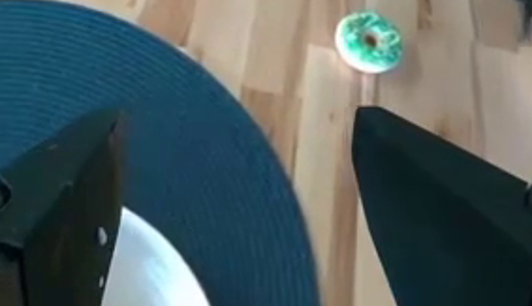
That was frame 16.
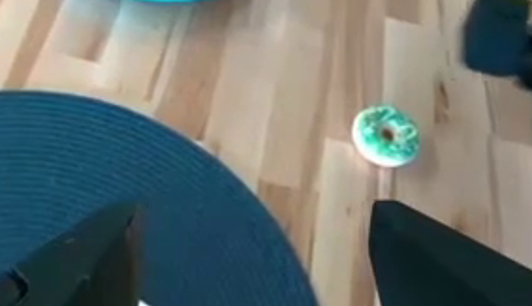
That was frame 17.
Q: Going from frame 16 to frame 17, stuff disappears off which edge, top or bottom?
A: bottom
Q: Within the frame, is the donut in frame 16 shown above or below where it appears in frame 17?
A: above
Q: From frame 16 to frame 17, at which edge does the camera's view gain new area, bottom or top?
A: top
